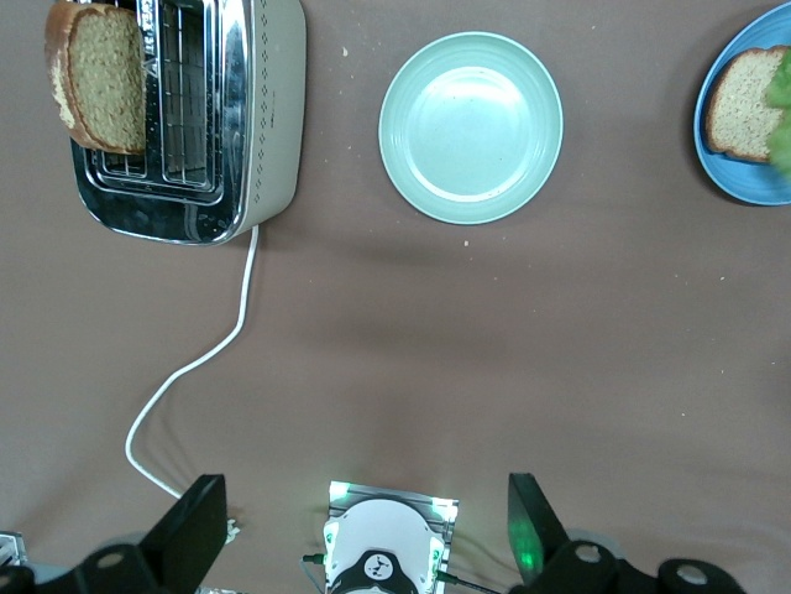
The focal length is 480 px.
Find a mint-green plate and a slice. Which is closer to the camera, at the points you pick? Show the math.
Mint-green plate: at (471, 120), depth: about 53.1 cm
Slice: at (94, 42), depth: about 34.6 cm
Compare the depths: 34.6 < 53.1
Closer: slice
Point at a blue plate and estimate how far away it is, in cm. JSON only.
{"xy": [750, 182], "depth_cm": 52.7}
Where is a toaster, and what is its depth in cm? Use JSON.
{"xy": [215, 172], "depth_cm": 39.7}
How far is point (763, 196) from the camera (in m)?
0.528
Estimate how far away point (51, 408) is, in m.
0.719
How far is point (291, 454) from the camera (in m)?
0.713
